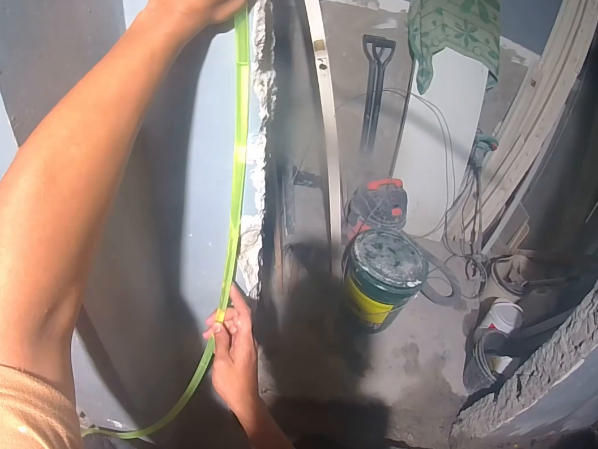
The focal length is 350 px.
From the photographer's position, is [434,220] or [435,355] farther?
[434,220]

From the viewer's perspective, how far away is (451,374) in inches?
46.50

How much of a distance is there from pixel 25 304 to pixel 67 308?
1.53 inches

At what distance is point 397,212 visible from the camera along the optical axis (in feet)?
4.693

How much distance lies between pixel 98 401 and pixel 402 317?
4.019 ft

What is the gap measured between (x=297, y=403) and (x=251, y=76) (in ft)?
3.439

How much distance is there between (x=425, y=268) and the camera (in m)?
1.203

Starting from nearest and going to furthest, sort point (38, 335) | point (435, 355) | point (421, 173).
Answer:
point (38, 335), point (435, 355), point (421, 173)

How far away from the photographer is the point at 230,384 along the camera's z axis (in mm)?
446

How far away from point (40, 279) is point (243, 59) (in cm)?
27.7

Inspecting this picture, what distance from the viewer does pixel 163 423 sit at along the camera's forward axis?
53.5 centimetres

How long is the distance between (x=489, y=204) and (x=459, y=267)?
36.8 centimetres

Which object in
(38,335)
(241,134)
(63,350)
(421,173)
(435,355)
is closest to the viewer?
(38,335)

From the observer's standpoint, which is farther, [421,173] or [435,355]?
[421,173]

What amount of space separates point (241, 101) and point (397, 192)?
1223 mm

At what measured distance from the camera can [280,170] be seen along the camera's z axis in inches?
61.32

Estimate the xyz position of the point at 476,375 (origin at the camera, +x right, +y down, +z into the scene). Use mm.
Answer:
(697, 515, 1087)

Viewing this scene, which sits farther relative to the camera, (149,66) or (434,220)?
(434,220)

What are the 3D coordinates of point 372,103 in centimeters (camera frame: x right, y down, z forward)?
(38.4, -58.5, 162.4)

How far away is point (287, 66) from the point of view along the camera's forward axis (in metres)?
1.481

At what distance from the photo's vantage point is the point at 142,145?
0.389m

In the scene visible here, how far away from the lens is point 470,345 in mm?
1279

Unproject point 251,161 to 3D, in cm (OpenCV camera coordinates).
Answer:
(-5.4, -7.3, 40.0)
